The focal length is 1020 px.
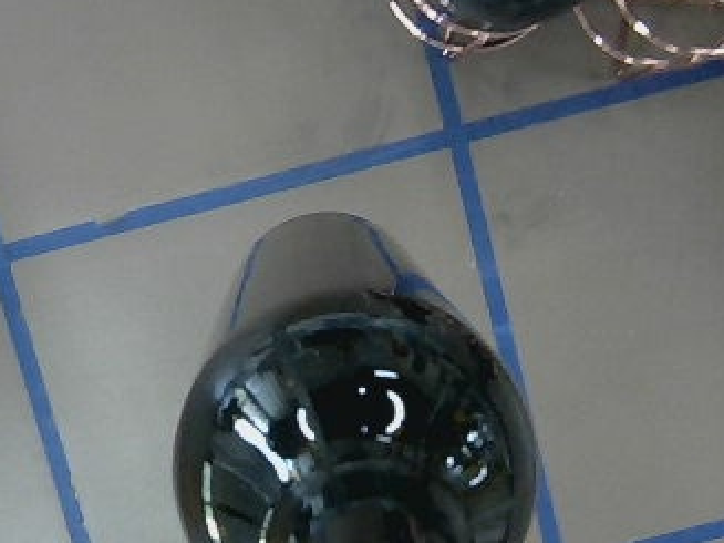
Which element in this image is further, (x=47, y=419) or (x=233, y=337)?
(x=47, y=419)

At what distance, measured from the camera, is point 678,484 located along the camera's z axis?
0.551 meters

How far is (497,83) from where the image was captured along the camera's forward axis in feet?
1.719

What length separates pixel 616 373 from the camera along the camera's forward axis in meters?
0.543

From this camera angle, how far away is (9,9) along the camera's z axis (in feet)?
1.667

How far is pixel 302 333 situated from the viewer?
0.629ft

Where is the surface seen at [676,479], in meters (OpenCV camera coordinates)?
(0.167, 0.111, 0.551)

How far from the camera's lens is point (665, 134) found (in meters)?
0.531

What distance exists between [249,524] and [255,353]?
3.2cm

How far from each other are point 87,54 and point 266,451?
0.380 m

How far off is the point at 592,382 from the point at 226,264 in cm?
20.1

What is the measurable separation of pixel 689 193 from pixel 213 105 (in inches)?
9.76

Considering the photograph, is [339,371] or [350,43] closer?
[339,371]

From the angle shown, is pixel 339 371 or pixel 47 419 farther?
pixel 47 419

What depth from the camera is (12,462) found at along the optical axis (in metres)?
0.534

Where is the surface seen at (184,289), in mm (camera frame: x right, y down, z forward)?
(-92, 9, 528)

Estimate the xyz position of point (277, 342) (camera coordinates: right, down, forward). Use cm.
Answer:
(-1.6, 1.3, 19.2)

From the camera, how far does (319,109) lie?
0.521m

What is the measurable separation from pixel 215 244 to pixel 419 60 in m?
0.140

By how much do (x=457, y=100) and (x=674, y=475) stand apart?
22.9cm

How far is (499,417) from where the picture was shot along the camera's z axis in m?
0.194
